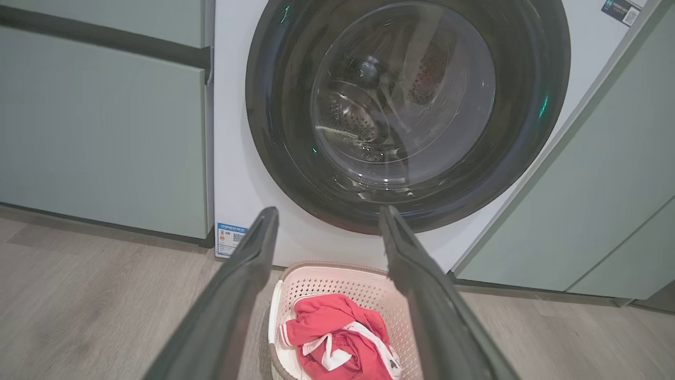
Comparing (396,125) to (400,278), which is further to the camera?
(396,125)

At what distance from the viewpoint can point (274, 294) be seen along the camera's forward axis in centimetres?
46.7

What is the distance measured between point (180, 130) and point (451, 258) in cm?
67.1

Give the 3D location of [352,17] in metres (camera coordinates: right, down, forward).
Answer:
(0.024, -0.231, 0.362)

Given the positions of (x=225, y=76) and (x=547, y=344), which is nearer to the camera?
(x=225, y=76)

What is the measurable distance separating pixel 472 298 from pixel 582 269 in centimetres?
32.7

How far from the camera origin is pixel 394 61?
41.3 centimetres

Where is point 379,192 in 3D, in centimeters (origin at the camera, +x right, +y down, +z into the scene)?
(8.7, 2.1, 51.4)

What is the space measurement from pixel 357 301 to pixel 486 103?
500mm

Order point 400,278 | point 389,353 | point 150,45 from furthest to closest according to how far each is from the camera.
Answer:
point 389,353 > point 150,45 > point 400,278

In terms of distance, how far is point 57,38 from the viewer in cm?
36.1

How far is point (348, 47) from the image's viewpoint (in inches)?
15.61

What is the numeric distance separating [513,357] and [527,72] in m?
0.71

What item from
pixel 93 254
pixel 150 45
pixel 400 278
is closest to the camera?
pixel 400 278

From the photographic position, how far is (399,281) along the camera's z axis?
0.280ft

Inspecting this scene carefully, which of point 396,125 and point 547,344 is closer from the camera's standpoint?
point 396,125

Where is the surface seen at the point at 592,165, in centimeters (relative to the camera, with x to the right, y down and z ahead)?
(53.0, -3.3, 51.3)

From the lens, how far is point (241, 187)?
52.4 cm

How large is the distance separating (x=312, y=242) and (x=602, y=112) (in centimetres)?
62.6

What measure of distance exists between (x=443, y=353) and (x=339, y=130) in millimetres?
446

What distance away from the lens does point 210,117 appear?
44.5 centimetres

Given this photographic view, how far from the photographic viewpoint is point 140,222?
581mm

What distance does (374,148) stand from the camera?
1.660ft
